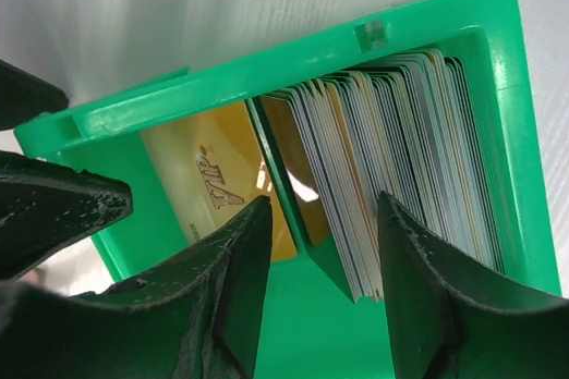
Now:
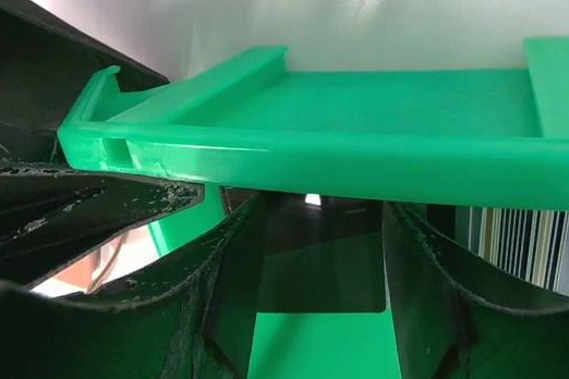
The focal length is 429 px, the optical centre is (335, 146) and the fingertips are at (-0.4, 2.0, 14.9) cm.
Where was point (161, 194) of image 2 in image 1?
[92, 205]
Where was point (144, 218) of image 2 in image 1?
[77, 233]
